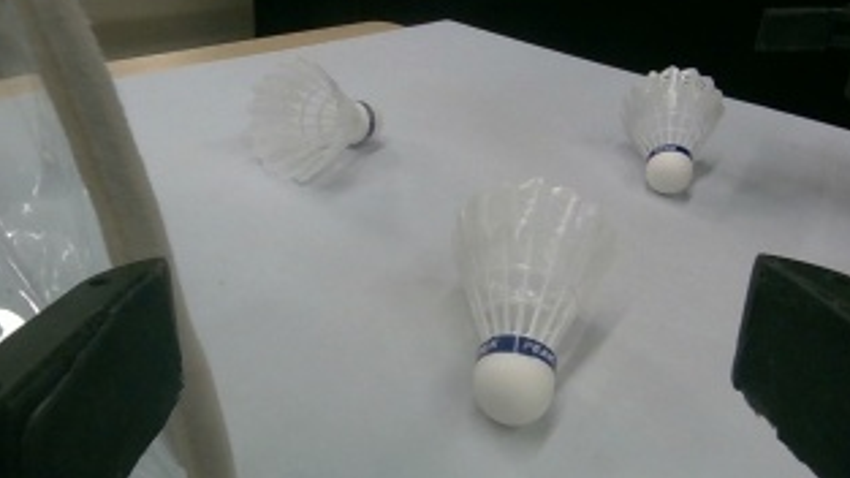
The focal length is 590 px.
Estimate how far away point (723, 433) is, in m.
0.201
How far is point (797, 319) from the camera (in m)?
0.081
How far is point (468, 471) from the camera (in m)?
0.178
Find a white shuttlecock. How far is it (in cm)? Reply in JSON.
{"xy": [674, 104], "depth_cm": 36.4}
